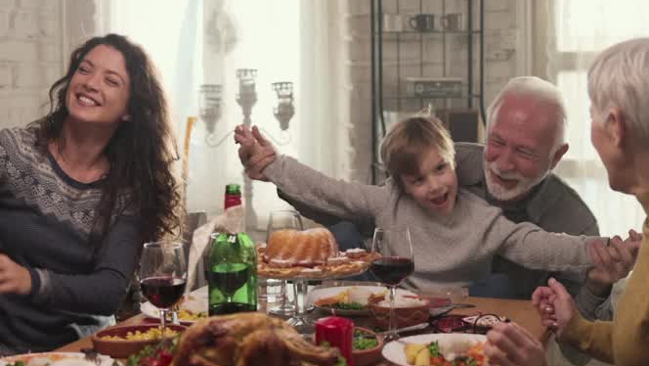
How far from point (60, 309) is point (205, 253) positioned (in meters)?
0.56

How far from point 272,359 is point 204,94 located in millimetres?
2993

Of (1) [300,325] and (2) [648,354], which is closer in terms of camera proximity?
(2) [648,354]

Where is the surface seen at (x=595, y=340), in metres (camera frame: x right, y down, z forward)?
(0.51, 0.30, 2.08)

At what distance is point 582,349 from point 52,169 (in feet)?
4.24

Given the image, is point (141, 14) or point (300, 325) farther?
point (141, 14)

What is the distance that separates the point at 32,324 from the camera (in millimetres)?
2489

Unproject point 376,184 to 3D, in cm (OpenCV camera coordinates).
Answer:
(22, 1, 456)

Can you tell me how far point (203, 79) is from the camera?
461cm

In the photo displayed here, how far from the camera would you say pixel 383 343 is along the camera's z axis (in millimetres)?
2053

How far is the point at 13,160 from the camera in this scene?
2.55m

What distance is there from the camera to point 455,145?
10.3ft

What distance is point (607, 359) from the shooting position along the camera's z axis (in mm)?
2071

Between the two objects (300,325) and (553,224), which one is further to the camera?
(553,224)

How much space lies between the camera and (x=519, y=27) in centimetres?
465

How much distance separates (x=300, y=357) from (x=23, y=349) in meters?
1.06

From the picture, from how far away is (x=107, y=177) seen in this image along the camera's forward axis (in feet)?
8.57

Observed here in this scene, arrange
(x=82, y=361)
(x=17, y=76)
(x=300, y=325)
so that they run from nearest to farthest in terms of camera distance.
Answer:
(x=82, y=361)
(x=300, y=325)
(x=17, y=76)

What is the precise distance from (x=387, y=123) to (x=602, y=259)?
81.5 inches

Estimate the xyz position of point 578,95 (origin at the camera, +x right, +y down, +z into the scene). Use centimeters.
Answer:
(107, -37, 459)

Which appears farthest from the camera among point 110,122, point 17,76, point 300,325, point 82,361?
point 17,76

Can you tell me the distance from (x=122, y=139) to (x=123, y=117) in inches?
2.1

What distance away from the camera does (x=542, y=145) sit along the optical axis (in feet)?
9.36
